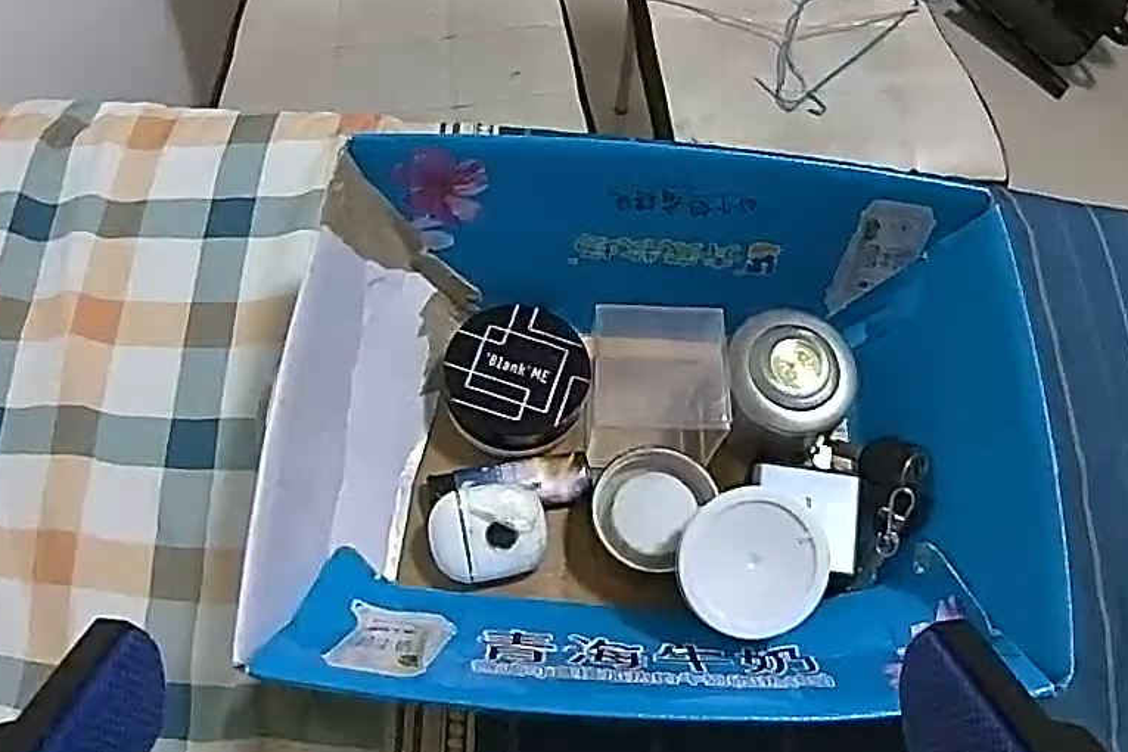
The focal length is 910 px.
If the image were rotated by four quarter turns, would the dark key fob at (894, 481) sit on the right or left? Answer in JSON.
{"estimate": "right"}
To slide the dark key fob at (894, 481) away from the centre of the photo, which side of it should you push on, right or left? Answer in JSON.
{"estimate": "left"}
